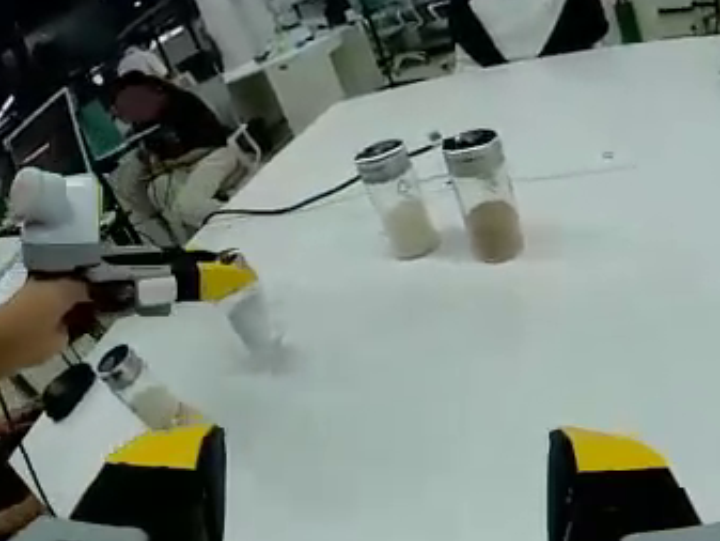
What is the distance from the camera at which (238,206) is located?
84.4 centimetres

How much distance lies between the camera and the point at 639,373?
270 millimetres

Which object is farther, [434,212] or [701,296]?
[434,212]

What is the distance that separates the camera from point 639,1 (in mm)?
1943

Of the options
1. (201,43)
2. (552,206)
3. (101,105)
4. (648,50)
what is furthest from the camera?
(201,43)

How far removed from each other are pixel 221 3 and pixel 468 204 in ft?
19.574

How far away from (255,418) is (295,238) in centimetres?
31.4

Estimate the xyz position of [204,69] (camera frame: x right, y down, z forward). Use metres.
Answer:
(-2.048, -2.535, 5.137)

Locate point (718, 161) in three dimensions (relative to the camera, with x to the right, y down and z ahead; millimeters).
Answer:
(425, -120, 397)

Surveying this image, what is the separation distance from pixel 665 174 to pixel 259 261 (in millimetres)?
543

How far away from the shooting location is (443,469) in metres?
0.283

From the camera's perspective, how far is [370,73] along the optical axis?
13.139ft

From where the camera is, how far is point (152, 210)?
2.160 m

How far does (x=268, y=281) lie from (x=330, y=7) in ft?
17.705

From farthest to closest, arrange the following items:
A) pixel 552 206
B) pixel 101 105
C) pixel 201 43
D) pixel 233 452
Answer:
pixel 201 43, pixel 101 105, pixel 552 206, pixel 233 452

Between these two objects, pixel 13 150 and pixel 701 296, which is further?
pixel 13 150

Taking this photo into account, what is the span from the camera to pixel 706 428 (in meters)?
0.213

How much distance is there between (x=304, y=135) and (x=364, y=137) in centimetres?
23.8

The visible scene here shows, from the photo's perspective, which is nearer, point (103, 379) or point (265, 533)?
point (265, 533)

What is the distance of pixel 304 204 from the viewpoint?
2.276 feet

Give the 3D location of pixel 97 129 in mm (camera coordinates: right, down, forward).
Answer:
(-1170, -590, 1671)

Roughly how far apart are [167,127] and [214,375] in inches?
79.74

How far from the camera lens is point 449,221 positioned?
0.528 meters
